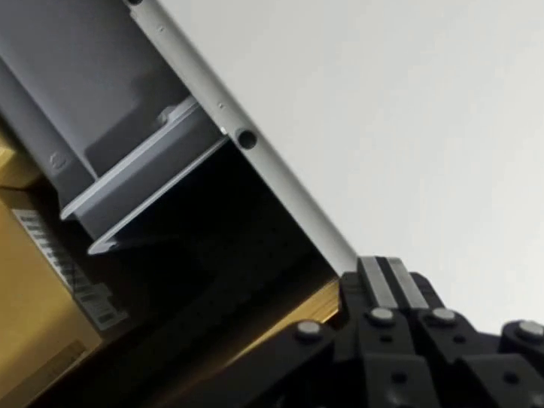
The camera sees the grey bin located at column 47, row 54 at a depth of 0.482 metres.
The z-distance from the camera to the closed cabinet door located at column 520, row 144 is 0.394 metres.
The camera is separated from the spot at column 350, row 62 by 0.409 metres.
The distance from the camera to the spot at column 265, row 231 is 1.007 metres.
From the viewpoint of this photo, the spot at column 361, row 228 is 0.402 metres away.
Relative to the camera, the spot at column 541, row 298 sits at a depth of 0.386 metres.
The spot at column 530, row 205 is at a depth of 0.391 metres.
